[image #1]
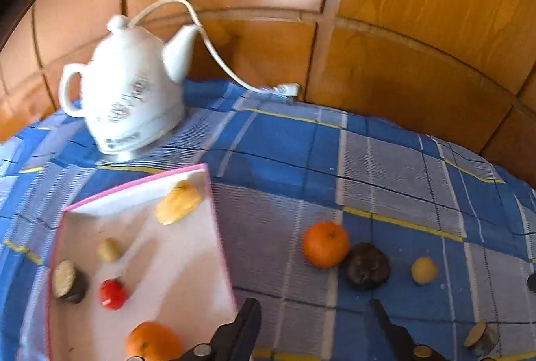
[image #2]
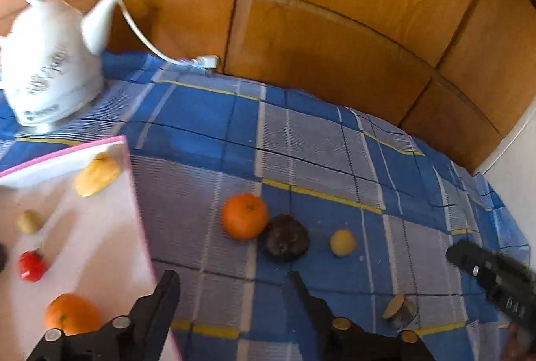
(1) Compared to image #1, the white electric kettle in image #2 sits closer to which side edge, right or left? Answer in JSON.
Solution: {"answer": "left"}
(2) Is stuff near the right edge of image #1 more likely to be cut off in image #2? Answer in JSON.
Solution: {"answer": "no"}
